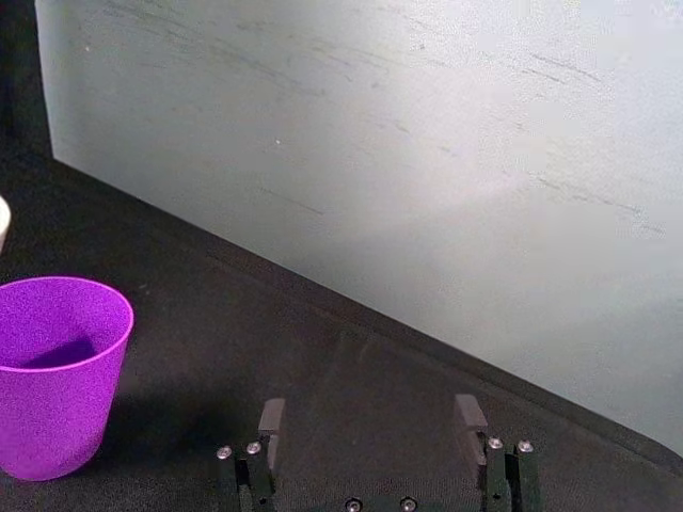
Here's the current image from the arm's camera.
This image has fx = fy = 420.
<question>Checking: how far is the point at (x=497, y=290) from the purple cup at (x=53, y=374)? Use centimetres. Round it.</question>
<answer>64 centimetres</answer>
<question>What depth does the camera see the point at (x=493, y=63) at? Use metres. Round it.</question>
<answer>0.58 metres</answer>
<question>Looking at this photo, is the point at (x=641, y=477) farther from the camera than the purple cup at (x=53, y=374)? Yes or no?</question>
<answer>Yes</answer>
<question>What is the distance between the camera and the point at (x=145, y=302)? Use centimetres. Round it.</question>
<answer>34 centimetres</answer>
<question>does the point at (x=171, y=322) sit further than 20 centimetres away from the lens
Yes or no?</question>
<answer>Yes</answer>
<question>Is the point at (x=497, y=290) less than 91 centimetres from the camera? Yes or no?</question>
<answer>Yes</answer>
